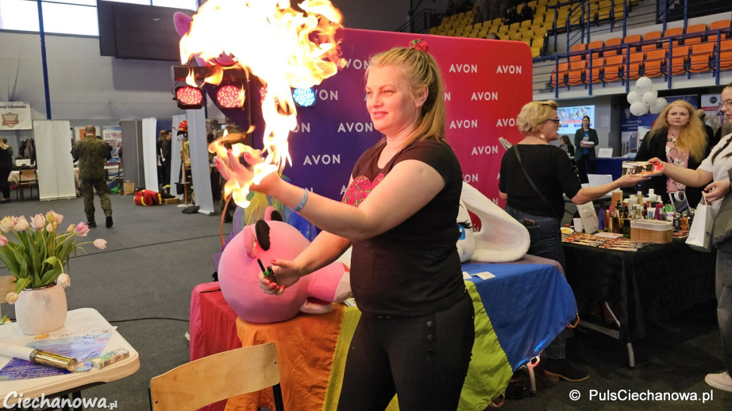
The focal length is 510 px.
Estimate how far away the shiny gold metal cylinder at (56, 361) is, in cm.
173.2
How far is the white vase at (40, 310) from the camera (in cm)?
202.5
